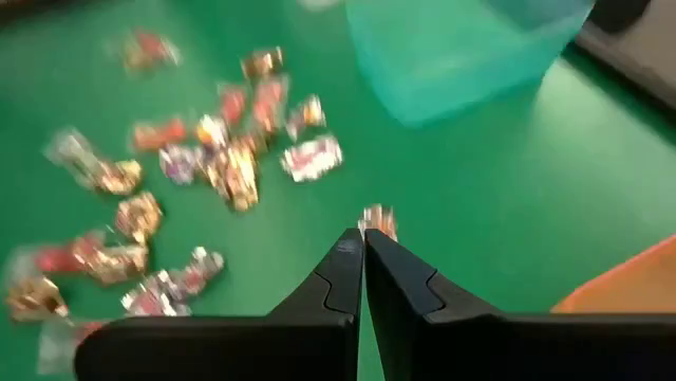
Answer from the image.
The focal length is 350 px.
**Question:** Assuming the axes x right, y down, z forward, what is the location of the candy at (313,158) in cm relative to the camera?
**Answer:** -2.1, -2.8, 30.3

